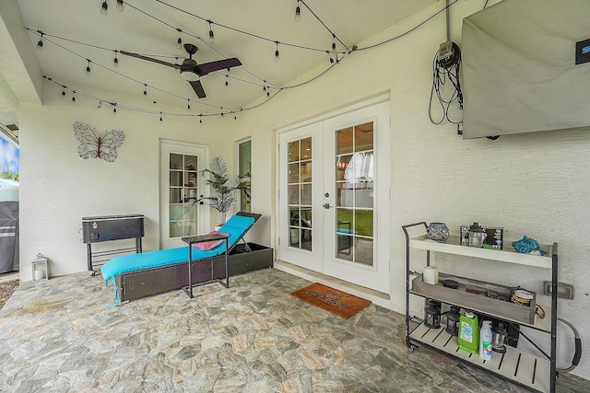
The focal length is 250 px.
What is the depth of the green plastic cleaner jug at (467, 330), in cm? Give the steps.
Endpoints: (469, 312), (467, 352)
Physical size ~ 28.3 cm
Size in the image = sqrt((469 - 467)**2 + (352 - 312)**2) = 40 px
Distance = focal length * physical size / size in the image = 250 * 28.3 / 40 = 176.9 cm
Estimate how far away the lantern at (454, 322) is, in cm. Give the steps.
Endpoints: (454, 306), (450, 334)
Physical size ~ 22.4 cm
Size in the image = sqrt((454 - 450)**2 + (334 - 306)**2) = 28 px
Distance = focal length * physical size / size in the image = 250 * 22.4 / 28 = 200.0 cm
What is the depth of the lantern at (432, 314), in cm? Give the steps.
Endpoints: (432, 300), (432, 328)
Physical size ~ 23.2 cm
Size in the image = 328 - 300 = 28 px
Distance = focal length * physical size / size in the image = 250 * 23.2 / 28 = 207.1 cm
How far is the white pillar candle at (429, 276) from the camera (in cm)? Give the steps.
Endpoints: (430, 265), (430, 284)
Physical size ~ 14.5 cm
Size in the image = 284 - 265 = 19 px
Distance = focal length * physical size / size in the image = 250 * 14.5 / 19 = 190.8 cm
